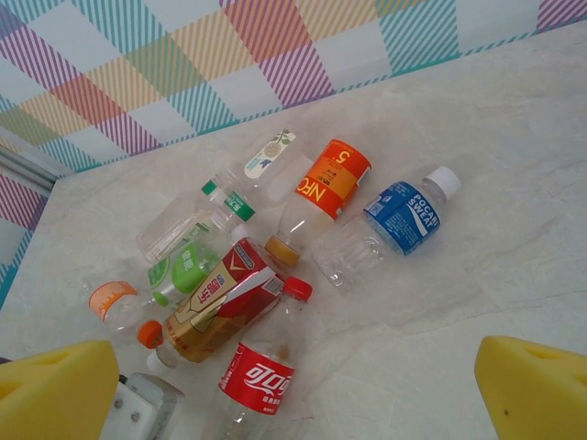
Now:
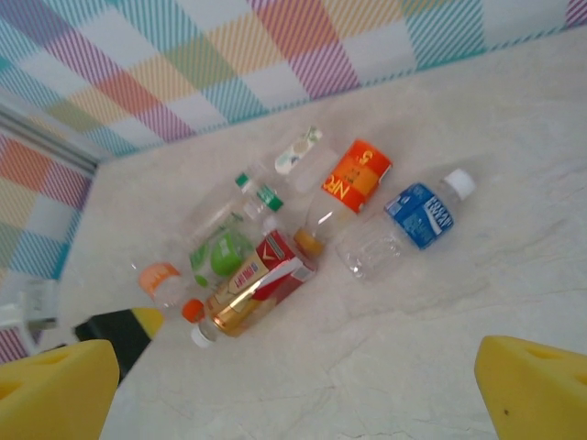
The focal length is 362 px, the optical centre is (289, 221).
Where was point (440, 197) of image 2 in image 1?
[425, 195]
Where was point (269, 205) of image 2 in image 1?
[238, 213]
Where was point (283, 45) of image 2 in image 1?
[254, 47]
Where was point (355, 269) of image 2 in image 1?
[334, 277]
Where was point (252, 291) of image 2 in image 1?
[217, 308]
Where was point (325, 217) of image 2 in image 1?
[299, 224]
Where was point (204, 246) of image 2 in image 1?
[165, 259]
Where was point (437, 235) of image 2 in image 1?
[423, 236]
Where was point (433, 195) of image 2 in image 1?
[417, 193]
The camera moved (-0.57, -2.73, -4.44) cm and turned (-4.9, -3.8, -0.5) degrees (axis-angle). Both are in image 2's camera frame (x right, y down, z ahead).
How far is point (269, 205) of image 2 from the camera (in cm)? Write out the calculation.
Same point in image 1: (238, 213)
Lens distortion: small
Without the rotation = (238, 213) rotated by (4.9, 3.8, 0.5) degrees = (262, 182)
Parallax in y = 182 - 205 = -23 px
Pixels from centre = 182 - 221 = -39 px
Depth = (focal length · move down - pixels from centre · move ahead) / parallax = (362 · (-2.73) - (-39) · (-4.44)) / (-23) = (-988.26 - 173.16) / (-23) = -1161.42 / (-23) = 50.5 cm
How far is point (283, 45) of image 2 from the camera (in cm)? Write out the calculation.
Same point in image 1: (254, 47)
Lens distortion: small
Without the rotation = (254, 47) rotated by (4.9, 3.8, 0.5) degrees = (279, 8)
Parallax in y = 8 - 45 = -37 px
Pixels from centre = 8 - 221 = -213 px
Depth = (focal length · move down - pixels from centre · move ahead) / parallax = (362 · (-2.73) - (-213) · (-4.44)) / (-37) = (-988.26 - 945.72) / (-37) = -1933.98 / (-37) = 52.3 cm
